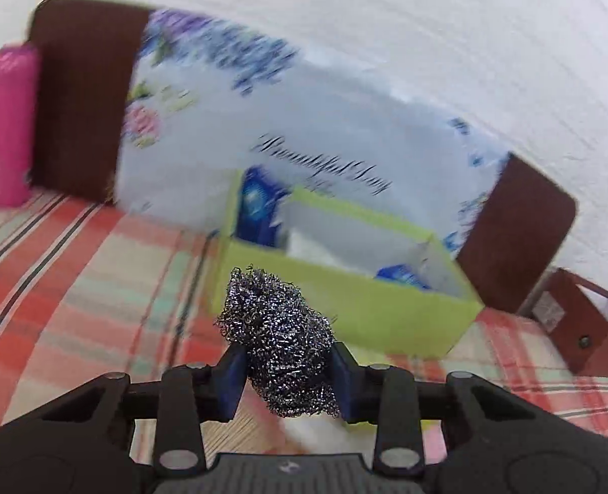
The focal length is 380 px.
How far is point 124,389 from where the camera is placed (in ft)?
0.267

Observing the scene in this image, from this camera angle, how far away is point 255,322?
0.147 meters

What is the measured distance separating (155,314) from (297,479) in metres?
0.300

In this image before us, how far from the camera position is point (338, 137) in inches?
16.88

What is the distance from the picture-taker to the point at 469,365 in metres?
0.435

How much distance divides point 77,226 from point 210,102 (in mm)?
210

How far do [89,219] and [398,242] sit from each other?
0.402 meters

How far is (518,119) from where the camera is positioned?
18.01 inches

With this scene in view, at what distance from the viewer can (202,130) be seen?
40.5cm

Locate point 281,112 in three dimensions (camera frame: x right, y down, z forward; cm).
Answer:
(-2.4, -15.3, 40.6)

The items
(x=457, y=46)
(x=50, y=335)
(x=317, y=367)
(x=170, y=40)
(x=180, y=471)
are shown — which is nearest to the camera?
(x=180, y=471)

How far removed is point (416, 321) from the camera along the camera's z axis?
1.221 feet

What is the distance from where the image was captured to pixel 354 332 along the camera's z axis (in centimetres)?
37.3

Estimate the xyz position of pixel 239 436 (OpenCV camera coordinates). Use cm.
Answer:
(-4.7, 14.1, 25.0)

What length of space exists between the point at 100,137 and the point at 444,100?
435 mm

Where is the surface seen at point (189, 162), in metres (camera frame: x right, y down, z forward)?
(-0.136, -0.101, 0.425)

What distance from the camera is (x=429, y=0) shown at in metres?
0.369

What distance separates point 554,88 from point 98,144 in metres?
0.638

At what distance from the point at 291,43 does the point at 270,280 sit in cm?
32.0

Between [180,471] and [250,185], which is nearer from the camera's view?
[180,471]

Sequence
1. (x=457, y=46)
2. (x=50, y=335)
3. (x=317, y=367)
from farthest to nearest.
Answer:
1. (x=457, y=46)
2. (x=50, y=335)
3. (x=317, y=367)

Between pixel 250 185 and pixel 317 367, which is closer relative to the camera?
pixel 317 367

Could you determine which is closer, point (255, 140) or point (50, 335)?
point (50, 335)
